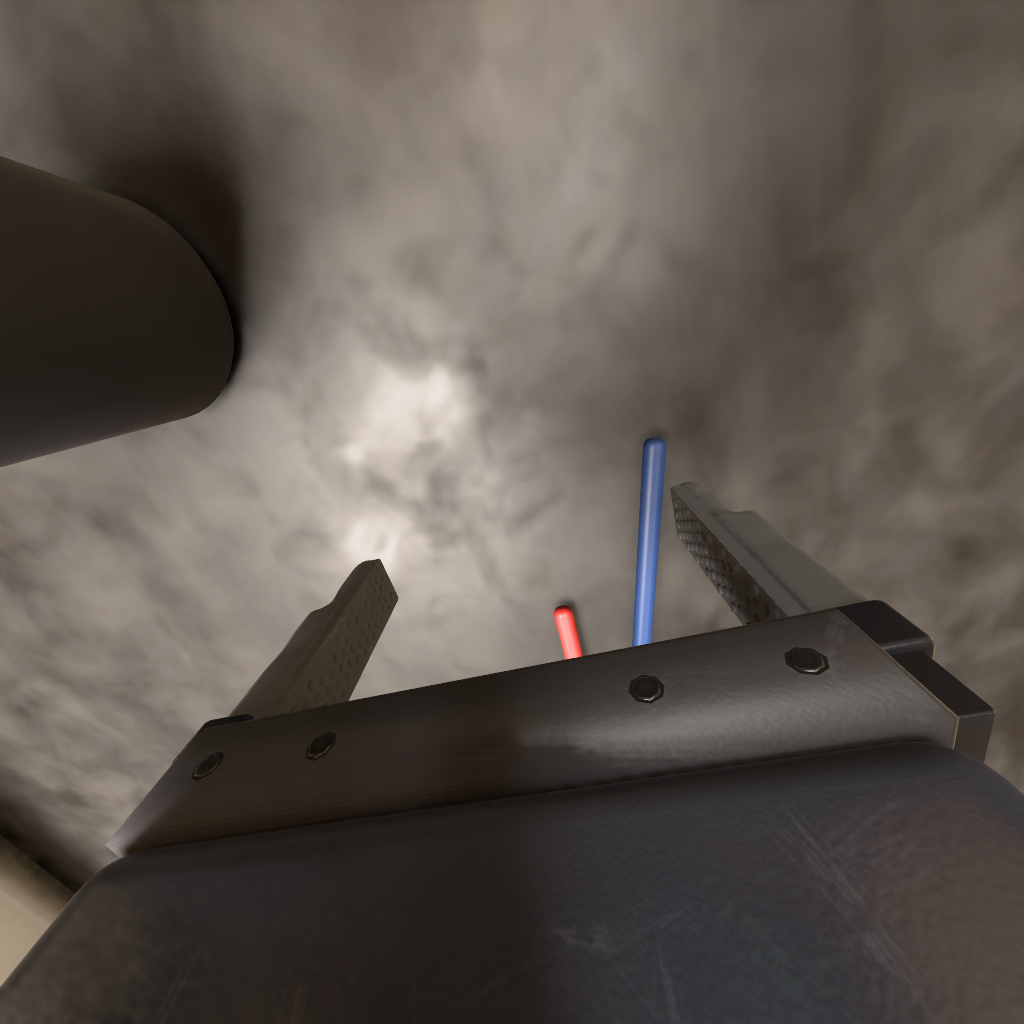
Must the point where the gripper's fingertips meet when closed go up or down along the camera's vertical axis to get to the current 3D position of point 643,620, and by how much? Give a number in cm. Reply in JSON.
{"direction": "down", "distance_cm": 4.2}

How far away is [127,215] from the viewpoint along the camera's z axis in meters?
0.133

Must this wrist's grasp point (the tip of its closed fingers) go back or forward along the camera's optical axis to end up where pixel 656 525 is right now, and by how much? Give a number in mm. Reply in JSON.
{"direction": "forward", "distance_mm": 33}

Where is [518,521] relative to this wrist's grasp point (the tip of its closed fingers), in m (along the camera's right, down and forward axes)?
(-0.001, -0.008, 0.043)

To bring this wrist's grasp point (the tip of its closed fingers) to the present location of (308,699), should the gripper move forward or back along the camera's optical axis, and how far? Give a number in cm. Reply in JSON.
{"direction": "back", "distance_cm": 5.1}

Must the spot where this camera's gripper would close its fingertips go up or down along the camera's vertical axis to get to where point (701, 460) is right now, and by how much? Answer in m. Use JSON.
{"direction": "up", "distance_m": 0.036}

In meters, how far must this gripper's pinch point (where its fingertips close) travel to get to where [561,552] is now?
0.054

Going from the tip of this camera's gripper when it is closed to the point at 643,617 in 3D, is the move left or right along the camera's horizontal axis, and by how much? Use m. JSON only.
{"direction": "right", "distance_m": 0.062}

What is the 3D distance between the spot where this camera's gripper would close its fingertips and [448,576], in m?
0.072

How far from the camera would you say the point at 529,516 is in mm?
197

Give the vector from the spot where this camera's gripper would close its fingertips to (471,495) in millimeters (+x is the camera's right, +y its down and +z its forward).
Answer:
(-24, -21, 39)

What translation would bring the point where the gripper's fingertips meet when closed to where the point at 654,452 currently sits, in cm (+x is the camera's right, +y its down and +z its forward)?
(5.6, -3.8, 1.9)

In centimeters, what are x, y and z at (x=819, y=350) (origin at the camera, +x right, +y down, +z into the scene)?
(12.2, -6.4, 16.3)

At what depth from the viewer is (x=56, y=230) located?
10.6 cm

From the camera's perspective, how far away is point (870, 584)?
20.5 centimetres

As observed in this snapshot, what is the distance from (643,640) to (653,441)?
106 millimetres

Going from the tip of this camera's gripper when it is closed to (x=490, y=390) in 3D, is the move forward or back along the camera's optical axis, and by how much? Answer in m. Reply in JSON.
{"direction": "forward", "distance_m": 0.019}

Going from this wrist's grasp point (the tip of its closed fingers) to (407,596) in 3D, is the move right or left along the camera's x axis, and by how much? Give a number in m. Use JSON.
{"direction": "left", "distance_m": 0.061}
